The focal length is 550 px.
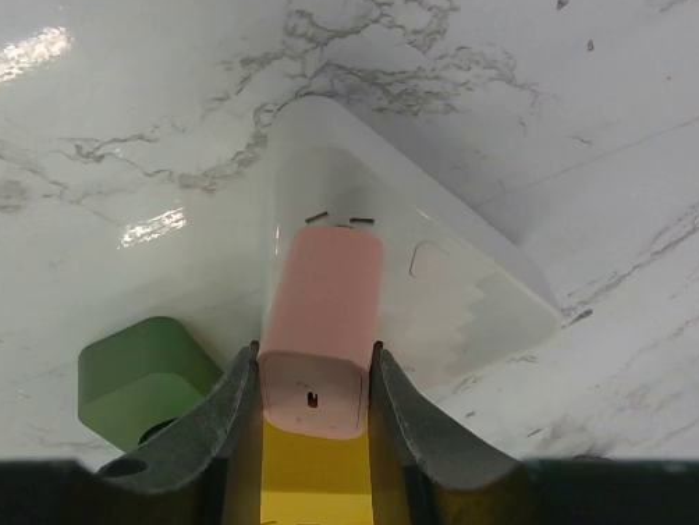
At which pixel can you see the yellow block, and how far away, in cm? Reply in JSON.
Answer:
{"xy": [316, 485], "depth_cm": 16.8}

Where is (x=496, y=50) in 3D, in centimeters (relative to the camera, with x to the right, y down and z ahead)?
(4.9, -7.1, 18.8)

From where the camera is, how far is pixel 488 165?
0.219 meters

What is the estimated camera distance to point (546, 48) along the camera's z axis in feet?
0.633

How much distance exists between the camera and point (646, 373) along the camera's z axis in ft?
1.283

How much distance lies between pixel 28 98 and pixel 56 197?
3.3 centimetres

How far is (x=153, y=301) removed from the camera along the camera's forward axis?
0.698 ft

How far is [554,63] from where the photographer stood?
0.198m

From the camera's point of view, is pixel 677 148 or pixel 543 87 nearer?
pixel 543 87

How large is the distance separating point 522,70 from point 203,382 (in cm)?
16.9

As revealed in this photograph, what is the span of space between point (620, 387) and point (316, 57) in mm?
339

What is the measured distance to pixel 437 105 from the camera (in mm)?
194

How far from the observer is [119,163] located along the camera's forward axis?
0.564 ft

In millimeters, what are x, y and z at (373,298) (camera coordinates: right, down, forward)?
(6, 9, 140)

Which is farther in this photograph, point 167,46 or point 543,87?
point 543,87

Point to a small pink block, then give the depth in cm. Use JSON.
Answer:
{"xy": [325, 304], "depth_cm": 13.4}

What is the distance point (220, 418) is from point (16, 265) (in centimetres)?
13.3

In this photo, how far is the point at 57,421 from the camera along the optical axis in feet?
0.791

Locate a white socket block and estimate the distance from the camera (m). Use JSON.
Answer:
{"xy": [439, 283], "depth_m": 0.190}

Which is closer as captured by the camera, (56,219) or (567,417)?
(56,219)
